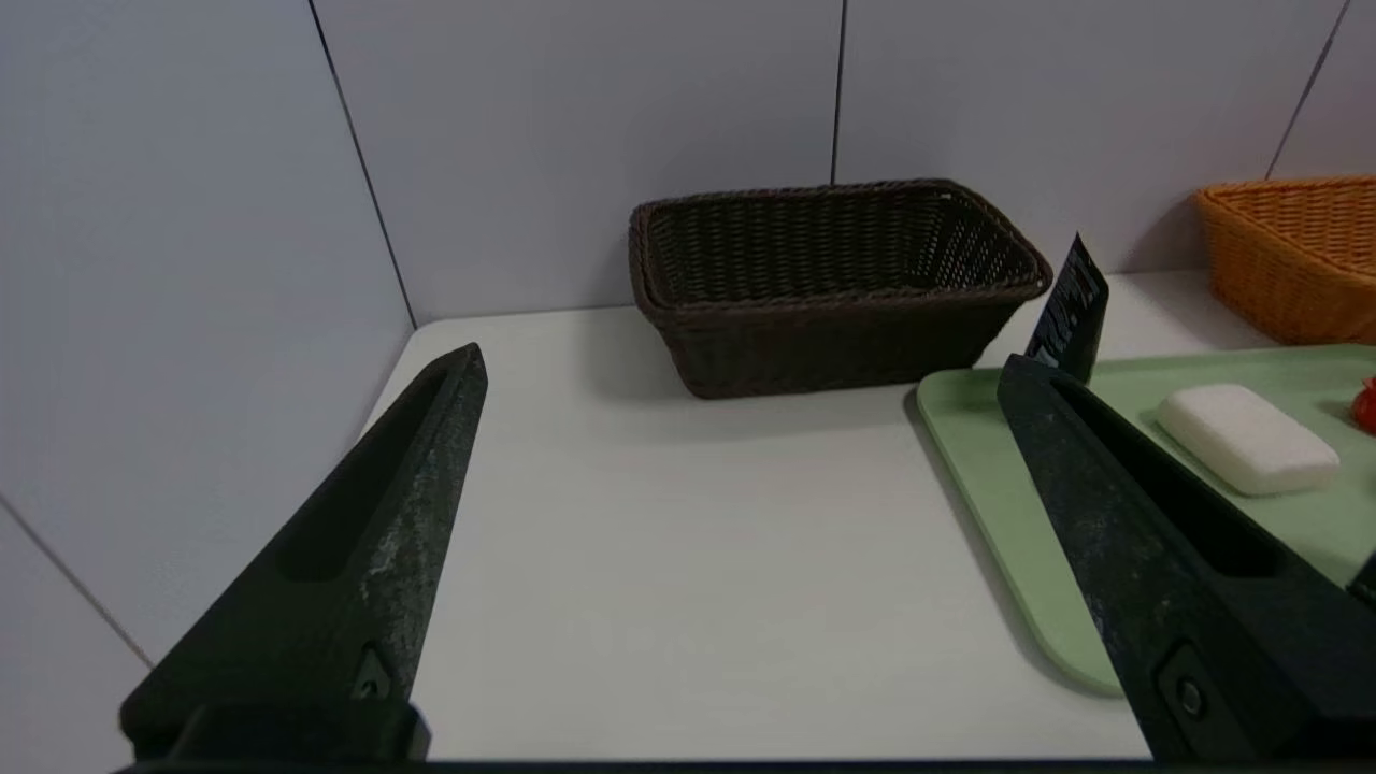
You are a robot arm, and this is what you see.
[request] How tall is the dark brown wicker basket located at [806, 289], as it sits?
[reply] 4.0 inches
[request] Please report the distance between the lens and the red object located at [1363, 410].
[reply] 18.5 inches
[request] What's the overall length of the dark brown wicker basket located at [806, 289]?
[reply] 11.3 inches
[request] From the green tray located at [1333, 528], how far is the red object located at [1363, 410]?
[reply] 4.8 inches
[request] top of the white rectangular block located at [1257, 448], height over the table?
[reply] 1.2 inches
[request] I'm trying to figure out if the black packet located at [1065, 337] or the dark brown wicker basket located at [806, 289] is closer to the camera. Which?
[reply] the black packet
